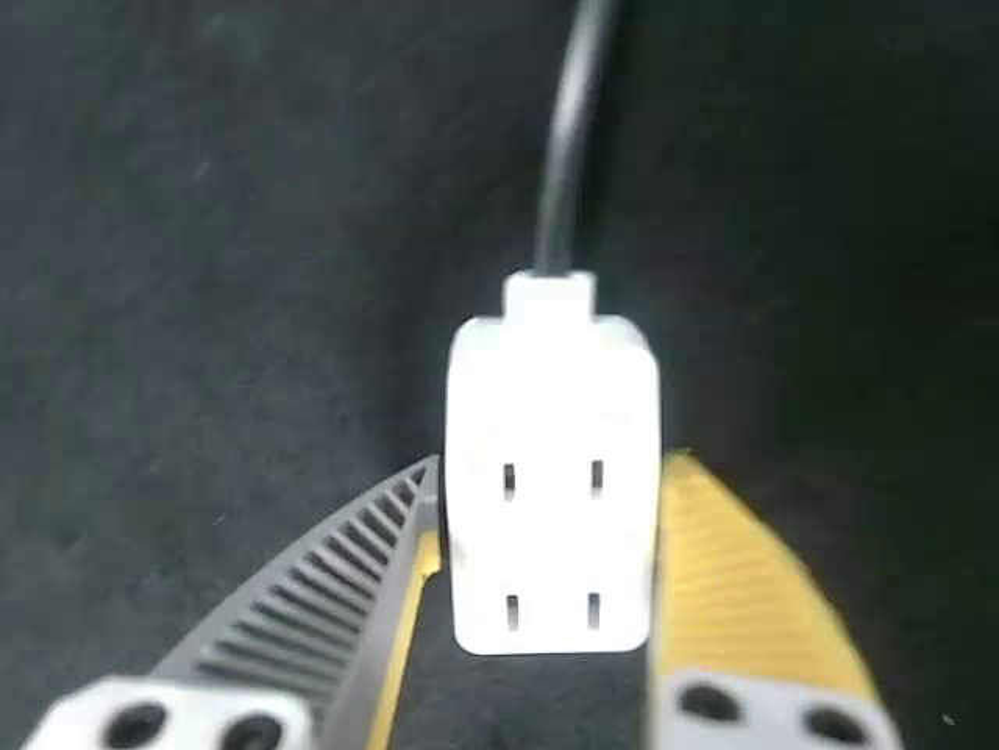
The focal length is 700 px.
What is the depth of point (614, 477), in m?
0.100
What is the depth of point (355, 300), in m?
0.108
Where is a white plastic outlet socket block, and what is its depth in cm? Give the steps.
Location: (553, 457)
Edge pixels: (552, 278), (552, 652)
Size in pixels = 652 - 278 = 374 px
True size ~ 5.7 cm
Distance from the camera = focal length * true size / size in pixels = 700 * 5.7 / 374 = 10.7 cm
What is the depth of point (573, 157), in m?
0.099
